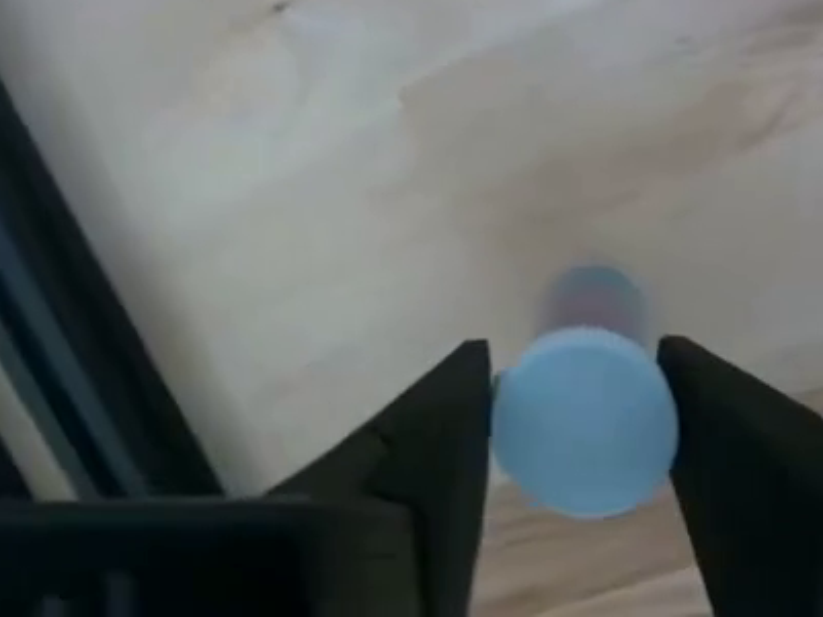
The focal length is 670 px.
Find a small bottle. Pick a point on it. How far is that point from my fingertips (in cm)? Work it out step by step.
Where the fingertips would meet: at (573, 370), depth ≈ 11.0 cm
Small bottle: at (583, 413), depth ≈ 9.1 cm
Ahead = object depth − fingertip depth = 9.1 − 11.0 = -1.9 cm
Right of the fingertips ≈ 0.0 cm
Down from the fingertips ≈ 0.3 cm
Straight-line distance = √(ahead² + right² + down²) = √((-1.9)² + 0.0² + 0.3²) = 1.9 cm
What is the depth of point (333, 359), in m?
0.16
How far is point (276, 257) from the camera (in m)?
0.16
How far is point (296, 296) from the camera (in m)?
0.16
